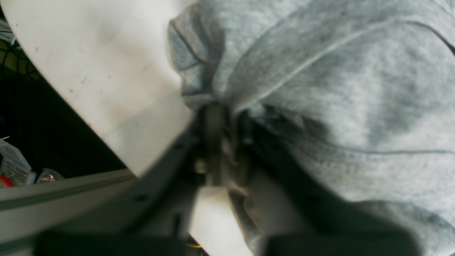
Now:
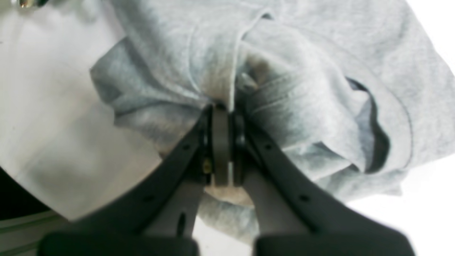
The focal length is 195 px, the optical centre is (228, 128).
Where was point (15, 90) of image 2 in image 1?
[122, 35]
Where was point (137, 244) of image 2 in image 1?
on the gripper
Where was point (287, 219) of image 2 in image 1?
on the gripper
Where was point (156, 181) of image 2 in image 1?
on the gripper
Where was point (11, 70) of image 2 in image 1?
[122, 11]
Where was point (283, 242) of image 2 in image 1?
on the gripper
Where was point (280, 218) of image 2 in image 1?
on the gripper
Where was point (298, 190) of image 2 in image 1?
on the gripper
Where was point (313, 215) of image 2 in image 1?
on the gripper
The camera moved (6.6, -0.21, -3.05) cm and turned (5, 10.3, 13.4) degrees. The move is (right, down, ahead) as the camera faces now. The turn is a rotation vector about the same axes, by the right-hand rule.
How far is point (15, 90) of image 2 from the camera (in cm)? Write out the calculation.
In image 1: (122, 35)
Lens distortion: too large to triangulate
Estimated depth ≈ 16.7 cm
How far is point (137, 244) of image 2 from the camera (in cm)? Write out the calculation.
In image 1: it moves with the camera, so can't triangulate
Estimated depth ≈ 3.8 cm
